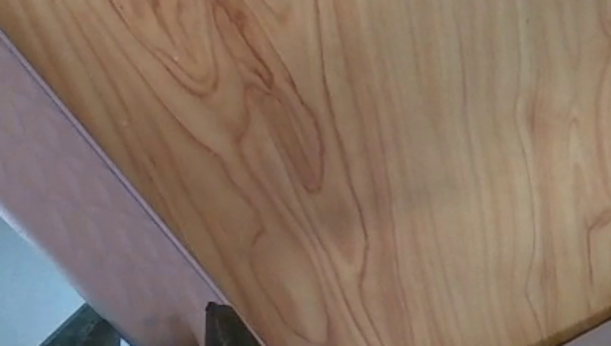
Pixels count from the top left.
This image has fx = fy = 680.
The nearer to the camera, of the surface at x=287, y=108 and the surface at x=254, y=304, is the surface at x=287, y=108.
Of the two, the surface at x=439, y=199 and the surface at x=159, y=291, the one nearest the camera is the surface at x=159, y=291.
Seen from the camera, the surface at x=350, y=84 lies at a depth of 16 centimetres.
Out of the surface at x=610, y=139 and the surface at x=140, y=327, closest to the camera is the surface at x=140, y=327.
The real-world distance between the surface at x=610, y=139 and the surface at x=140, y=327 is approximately 12 centimetres.
